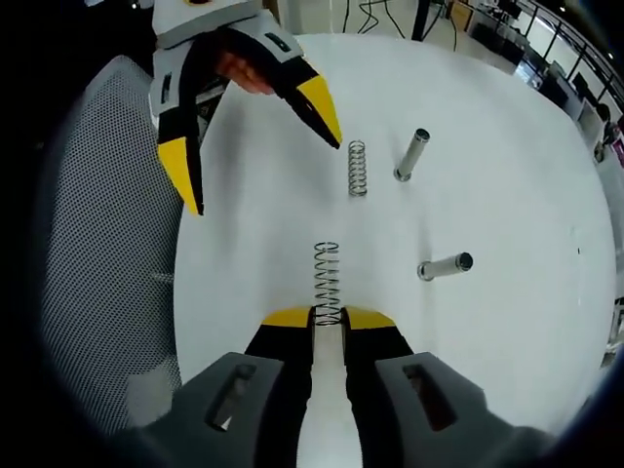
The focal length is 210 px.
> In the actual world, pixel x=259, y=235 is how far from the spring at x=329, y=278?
about 70mm
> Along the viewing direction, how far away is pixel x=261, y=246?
about 172mm
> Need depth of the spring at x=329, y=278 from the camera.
about 161mm
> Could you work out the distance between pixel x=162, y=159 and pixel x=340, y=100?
about 226mm
